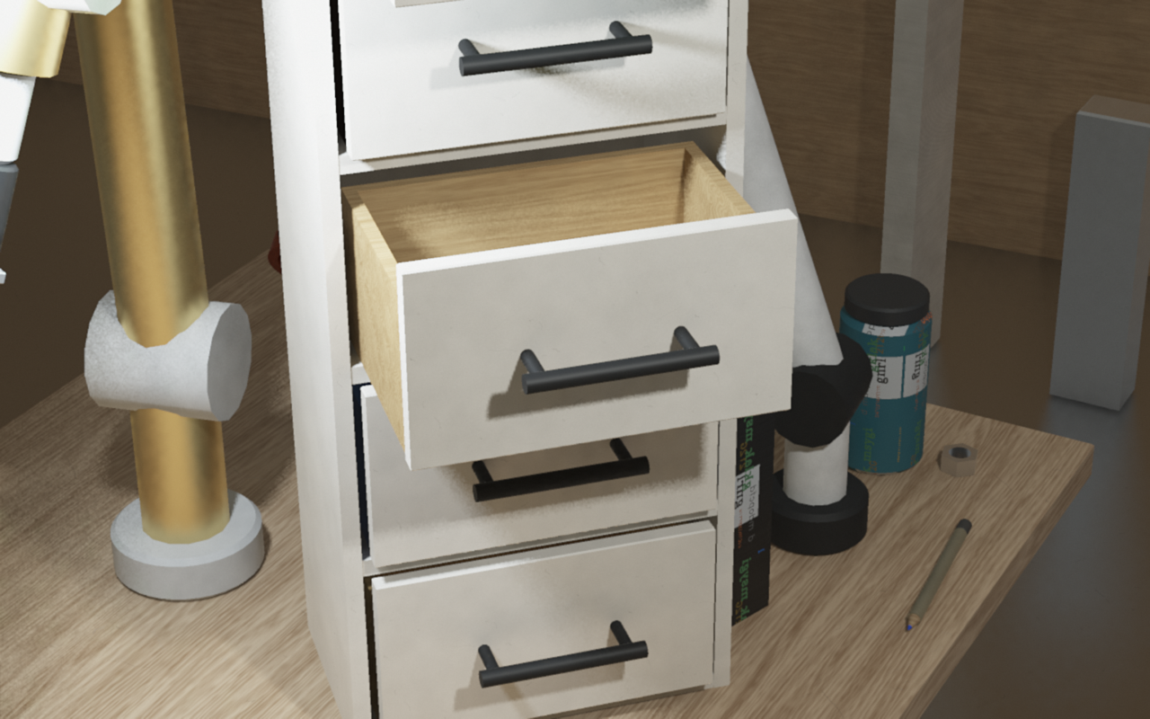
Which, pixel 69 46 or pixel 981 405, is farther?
pixel 69 46

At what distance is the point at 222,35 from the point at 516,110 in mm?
3535

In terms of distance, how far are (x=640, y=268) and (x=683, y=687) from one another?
0.392 metres

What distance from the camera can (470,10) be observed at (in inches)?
52.53

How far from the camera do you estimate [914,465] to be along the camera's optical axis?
6.082 ft

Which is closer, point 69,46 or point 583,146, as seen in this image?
point 583,146

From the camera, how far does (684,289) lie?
4.333 feet

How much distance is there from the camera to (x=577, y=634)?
1.551 meters

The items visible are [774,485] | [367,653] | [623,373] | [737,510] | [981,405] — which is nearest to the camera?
[623,373]

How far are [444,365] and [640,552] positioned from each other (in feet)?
0.941

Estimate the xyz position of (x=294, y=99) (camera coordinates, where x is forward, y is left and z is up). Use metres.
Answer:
(1.410, 0.161, 0.149)

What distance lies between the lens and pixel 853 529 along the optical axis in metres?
1.753

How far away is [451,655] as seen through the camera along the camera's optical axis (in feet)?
5.017

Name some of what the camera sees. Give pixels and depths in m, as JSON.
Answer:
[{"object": "pen", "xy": [938, 573], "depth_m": 1.718}, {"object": "jar", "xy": [897, 370], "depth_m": 1.803}]

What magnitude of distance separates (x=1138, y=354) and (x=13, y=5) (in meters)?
2.966

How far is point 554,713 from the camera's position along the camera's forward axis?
1.574 meters

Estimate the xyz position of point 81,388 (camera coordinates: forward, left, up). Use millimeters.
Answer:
(1982, 398, -24)

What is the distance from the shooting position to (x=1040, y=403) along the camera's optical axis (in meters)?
3.827
